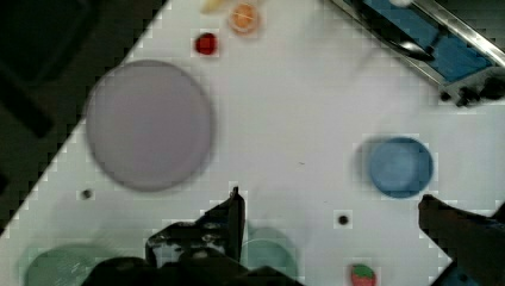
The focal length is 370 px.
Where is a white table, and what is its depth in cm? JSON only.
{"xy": [298, 107], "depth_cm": 60.6}
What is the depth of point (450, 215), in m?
0.143
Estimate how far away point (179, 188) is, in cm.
58.9
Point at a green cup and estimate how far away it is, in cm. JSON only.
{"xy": [268, 250], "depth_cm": 59.1}
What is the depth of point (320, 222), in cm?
60.1
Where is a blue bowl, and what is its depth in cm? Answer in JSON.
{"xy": [399, 166], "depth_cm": 59.9}
